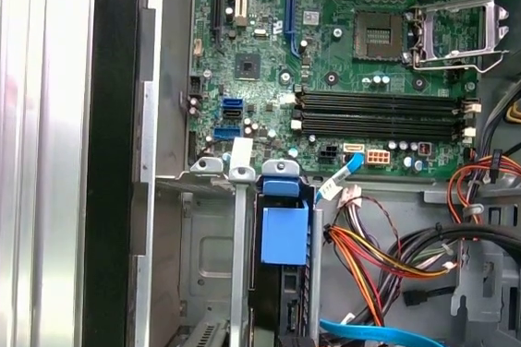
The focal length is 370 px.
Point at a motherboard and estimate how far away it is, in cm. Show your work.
Pixel: (302, 69)
Opposite edges: (189, 82), (476, 82)
Apparent size = 476 - 189 = 287 px
Actual size: about 24.4 cm
Depth = focal length * actual size / apparent size = 370 * 24.4 / 287 = 31.5 cm
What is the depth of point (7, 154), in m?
0.329
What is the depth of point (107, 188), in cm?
15.5
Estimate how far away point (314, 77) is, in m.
0.312
